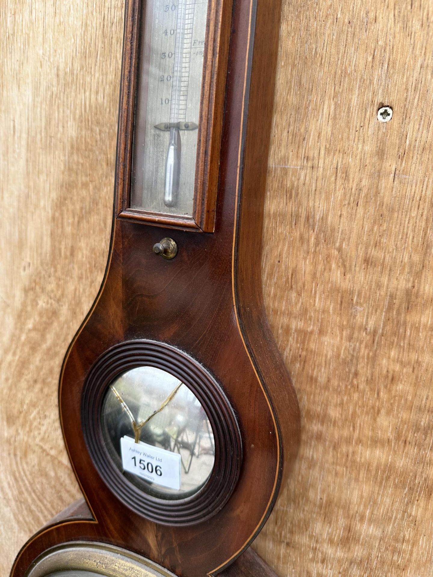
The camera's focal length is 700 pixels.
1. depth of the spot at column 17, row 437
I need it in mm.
About 433mm from the camera.
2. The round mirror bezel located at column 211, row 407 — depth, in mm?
About 322mm.
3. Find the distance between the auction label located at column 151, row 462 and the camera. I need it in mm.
342mm, roughly.
